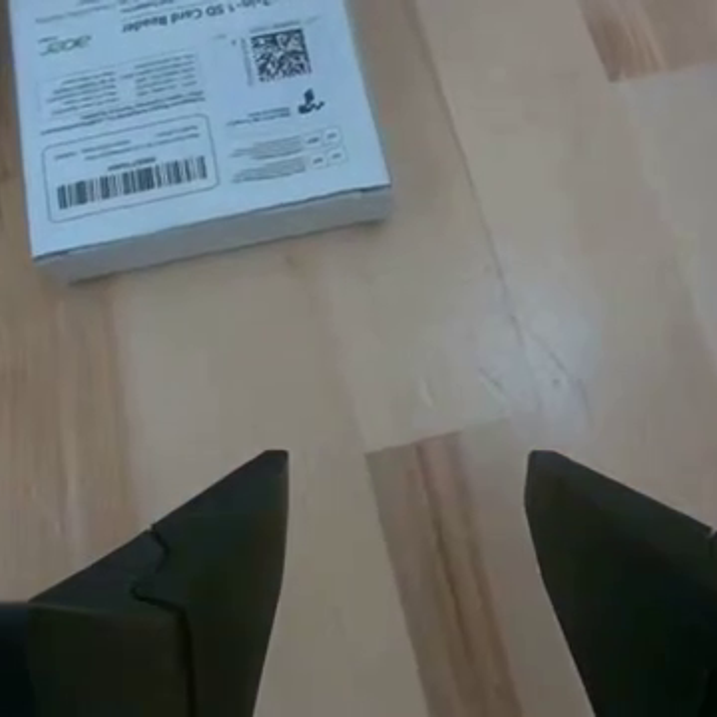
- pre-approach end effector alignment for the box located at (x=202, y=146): left by 5 cm; up by 5 cm
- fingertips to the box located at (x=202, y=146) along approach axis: 7 cm
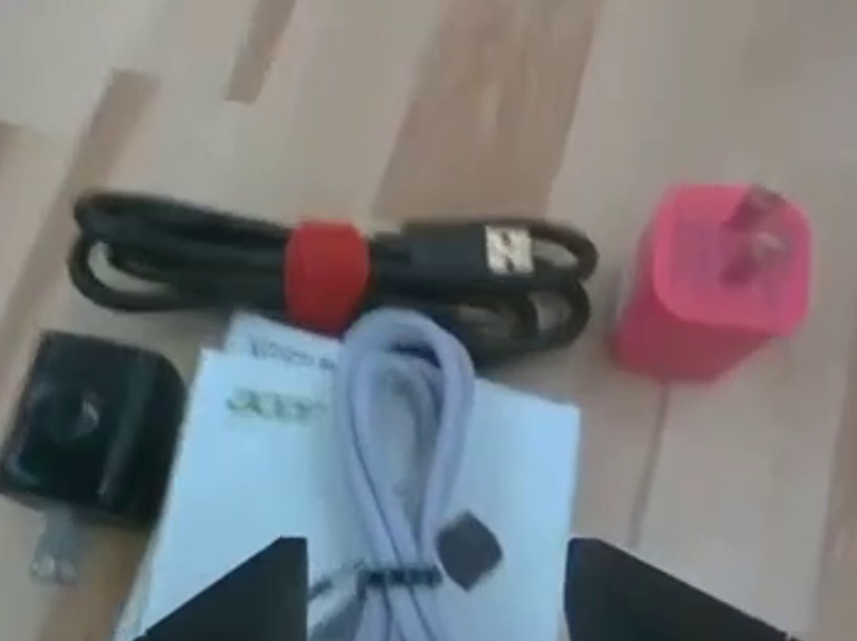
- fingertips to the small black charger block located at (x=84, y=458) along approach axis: 6 cm
